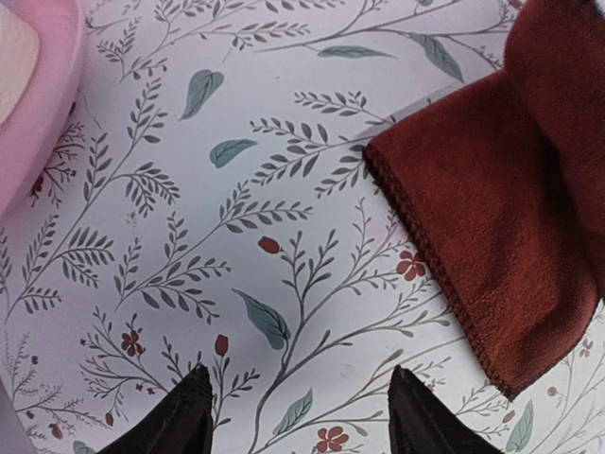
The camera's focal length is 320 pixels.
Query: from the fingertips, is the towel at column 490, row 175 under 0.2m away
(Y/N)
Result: Y
